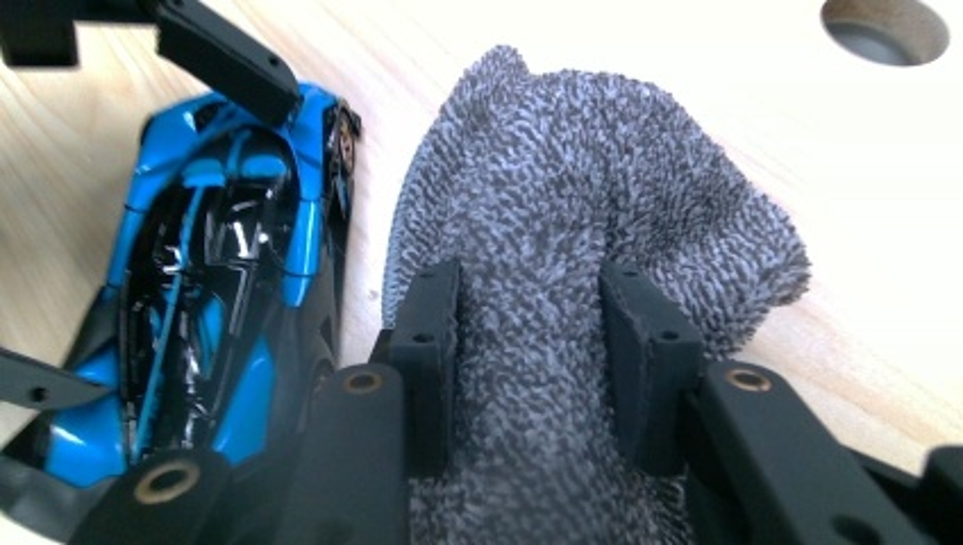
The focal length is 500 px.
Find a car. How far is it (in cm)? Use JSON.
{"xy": [205, 341], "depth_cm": 12.3}
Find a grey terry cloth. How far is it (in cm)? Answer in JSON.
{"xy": [571, 175], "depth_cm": 11.1}
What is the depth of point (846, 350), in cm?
14.6
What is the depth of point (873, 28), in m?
0.210
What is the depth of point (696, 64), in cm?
19.9
